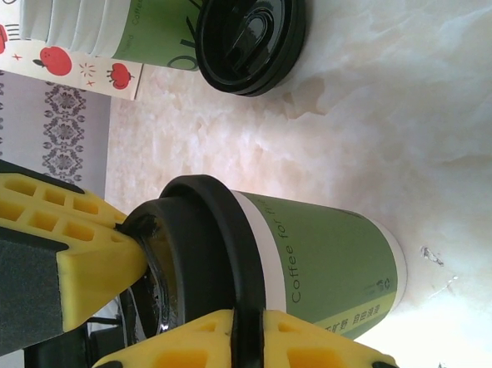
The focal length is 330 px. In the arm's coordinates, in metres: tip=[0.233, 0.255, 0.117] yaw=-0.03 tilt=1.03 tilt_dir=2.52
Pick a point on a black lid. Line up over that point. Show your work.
Black lid: pixel (250, 41)
Where the gripper would land: (320, 308)
Error right in the picture ≈ -0.111 m
Error up in the picture ≈ 0.163 m
Picture right, in the arm's axes = (cos(yaw), sin(yaw)) = (cos(-0.03), sin(-0.03)) = (1.000, -0.030)
Picture up, in the arm's axes = (-sin(yaw), cos(yaw)) = (0.030, 1.000)
Move = error right × picture right + error up × picture up = -0.111 × (1.000, -0.030) + 0.163 × (0.030, 1.000) = (-0.106, 0.166) m
New position = tip + move = (0.233, 0.255) + (-0.106, 0.166) = (0.127, 0.421) m
Distance to move = √((-0.106)² + 0.166²) = 0.197 m
Lined up before the move (within 0.02 m)? 0.197 ≥ 0.02, so no
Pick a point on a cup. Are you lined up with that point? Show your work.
Cup: pixel (151, 32)
Where the gripper would land: (320, 308)
Error right in the picture ≈ -0.170 m
Error up in the picture ≈ 0.179 m
Picture right, in the arm's axes = (cos(yaw), sin(yaw)) = (cos(-0.03), sin(-0.03)) = (1.000, -0.030)
Picture up, in the arm's axes = (-sin(yaw), cos(yaw)) = (0.030, 1.000)
Move = error right × picture right + error up × picture up = -0.170 × (1.000, -0.030) + 0.179 × (0.030, 1.000) = (-0.165, 0.184) m
New position = tip + move = (0.233, 0.255) + (-0.165, 0.184) = (0.068, 0.439) m
Distance to move = √((-0.165)² + 0.184²) = 0.247 m
Lined up (within 0.02 m)? 0.247 ≥ 0.02, so no
